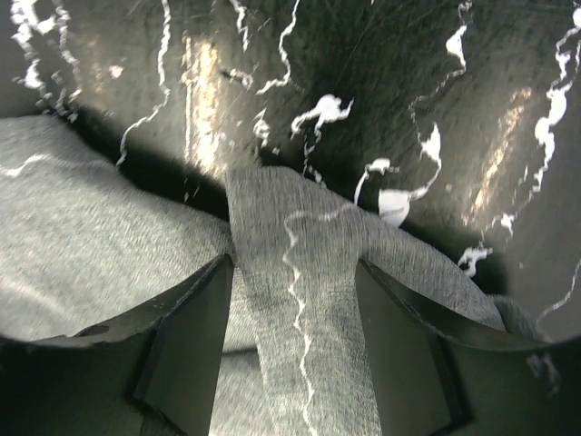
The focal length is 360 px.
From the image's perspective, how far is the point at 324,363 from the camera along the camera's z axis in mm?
159

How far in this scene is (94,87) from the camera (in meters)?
0.139

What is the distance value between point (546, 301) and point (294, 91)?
14.4 cm

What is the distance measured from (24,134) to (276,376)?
0.479 feet

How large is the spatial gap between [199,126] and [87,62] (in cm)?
4.8

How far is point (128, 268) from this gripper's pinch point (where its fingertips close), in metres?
0.071

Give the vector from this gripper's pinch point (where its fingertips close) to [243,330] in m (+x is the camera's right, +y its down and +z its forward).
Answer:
(-0.022, 0.031, 0.017)

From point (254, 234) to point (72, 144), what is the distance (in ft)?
0.272

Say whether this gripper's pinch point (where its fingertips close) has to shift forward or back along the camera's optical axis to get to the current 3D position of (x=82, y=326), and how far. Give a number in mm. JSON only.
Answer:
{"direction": "forward", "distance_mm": 31}

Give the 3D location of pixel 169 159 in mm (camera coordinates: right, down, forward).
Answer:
(-53, -26, 150)

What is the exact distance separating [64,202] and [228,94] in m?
0.079

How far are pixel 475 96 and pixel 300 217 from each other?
7.5cm

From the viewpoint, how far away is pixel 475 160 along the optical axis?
133mm

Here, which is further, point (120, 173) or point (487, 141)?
point (120, 173)

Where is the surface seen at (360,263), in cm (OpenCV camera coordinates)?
(2.6, 1.6, 13.9)

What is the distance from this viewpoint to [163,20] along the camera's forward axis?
0.124 m

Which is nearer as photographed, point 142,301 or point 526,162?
point 526,162

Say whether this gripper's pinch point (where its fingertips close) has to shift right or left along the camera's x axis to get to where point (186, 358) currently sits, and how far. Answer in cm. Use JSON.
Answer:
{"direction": "left", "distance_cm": 2.6}

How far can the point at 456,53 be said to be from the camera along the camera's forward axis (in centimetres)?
11.7

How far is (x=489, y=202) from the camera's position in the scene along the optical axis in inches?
5.50

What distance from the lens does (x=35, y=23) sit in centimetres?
13.1

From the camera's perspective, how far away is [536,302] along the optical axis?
159 millimetres

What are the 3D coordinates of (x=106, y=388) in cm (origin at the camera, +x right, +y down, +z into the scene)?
(-2.9, 2.6, 5.5)

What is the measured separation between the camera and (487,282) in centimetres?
15.8

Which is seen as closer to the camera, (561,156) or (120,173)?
(561,156)
